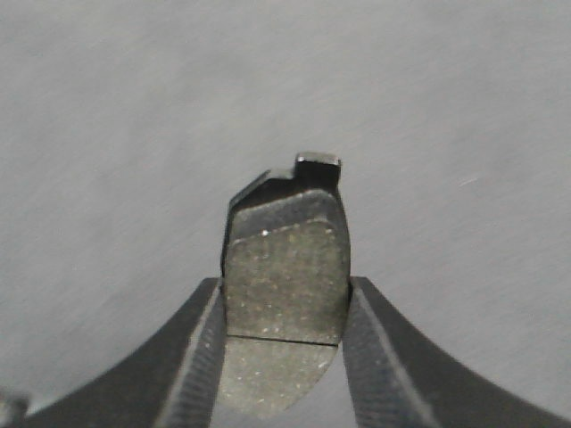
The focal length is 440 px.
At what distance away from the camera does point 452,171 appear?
0.316 metres

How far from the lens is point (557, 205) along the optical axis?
30.8cm

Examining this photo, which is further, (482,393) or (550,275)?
(550,275)

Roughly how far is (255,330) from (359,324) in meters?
0.033

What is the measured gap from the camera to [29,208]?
1.006 feet

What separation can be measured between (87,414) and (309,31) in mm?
328

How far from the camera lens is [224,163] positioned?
311mm

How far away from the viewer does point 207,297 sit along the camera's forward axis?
11.1 cm

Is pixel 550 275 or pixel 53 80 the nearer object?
pixel 550 275

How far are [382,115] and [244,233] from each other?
0.779ft

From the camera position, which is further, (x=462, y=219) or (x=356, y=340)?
(x=462, y=219)

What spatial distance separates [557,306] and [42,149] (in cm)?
36.5

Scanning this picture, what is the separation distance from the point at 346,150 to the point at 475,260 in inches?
4.52

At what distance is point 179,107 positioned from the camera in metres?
0.324

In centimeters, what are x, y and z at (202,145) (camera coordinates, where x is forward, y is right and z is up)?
(31.5, -6.0, 3.8)

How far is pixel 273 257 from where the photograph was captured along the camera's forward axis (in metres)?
0.118

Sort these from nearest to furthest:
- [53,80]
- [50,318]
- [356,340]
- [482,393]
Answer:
[482,393]
[356,340]
[50,318]
[53,80]

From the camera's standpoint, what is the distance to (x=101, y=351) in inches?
11.13

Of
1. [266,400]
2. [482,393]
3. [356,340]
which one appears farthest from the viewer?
[266,400]

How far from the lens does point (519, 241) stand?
0.301 m

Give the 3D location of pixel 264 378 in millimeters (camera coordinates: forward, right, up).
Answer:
(133, -6, -54)

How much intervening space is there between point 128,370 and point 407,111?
0.964 ft

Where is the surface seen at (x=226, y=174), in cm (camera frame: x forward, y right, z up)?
(30.9, -4.2, 1.7)
